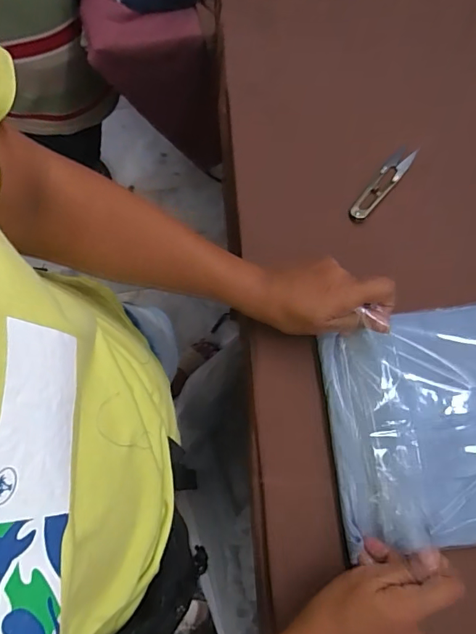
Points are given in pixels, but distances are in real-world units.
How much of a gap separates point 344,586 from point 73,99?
0.774 metres

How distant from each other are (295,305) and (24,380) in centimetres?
26.4

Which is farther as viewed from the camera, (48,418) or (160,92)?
(160,92)

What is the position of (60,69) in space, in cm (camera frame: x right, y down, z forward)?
(-26.0, -36.1, 66.1)

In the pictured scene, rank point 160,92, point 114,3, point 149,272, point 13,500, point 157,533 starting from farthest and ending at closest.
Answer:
1. point 160,92
2. point 114,3
3. point 149,272
4. point 157,533
5. point 13,500

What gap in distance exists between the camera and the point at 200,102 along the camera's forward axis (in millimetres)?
618

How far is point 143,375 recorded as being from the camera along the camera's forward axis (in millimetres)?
343

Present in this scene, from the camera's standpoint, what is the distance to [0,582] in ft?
0.541

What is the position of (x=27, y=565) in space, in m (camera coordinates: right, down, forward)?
(-0.081, 0.096, 0.174)

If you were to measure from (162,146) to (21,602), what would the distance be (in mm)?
1499

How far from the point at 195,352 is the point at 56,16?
2.821 ft

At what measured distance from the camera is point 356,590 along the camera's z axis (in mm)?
345

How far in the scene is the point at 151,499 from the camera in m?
0.299

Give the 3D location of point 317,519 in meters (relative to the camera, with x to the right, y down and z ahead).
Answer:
(0.071, 0.183, 0.411)

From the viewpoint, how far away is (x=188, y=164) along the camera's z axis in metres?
1.533

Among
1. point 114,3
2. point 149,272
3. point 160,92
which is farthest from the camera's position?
point 160,92

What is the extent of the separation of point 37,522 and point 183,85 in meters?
0.569

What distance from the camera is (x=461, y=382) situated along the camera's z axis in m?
0.407

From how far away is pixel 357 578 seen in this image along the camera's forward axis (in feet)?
1.160

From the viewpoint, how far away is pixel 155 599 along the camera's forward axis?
301mm

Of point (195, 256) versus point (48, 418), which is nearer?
point (48, 418)

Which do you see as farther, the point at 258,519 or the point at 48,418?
the point at 258,519

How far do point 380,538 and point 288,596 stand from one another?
9.3cm
